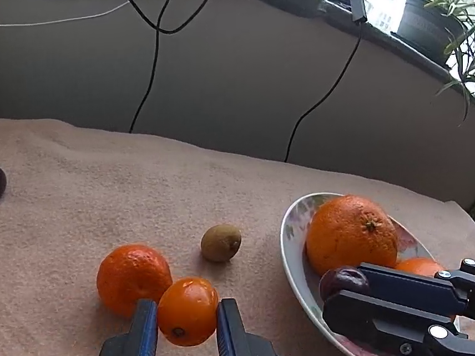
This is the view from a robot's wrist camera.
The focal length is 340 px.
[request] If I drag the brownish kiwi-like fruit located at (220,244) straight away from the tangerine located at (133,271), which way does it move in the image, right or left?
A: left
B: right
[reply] B
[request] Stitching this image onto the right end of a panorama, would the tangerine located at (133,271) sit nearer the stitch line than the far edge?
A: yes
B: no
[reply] A
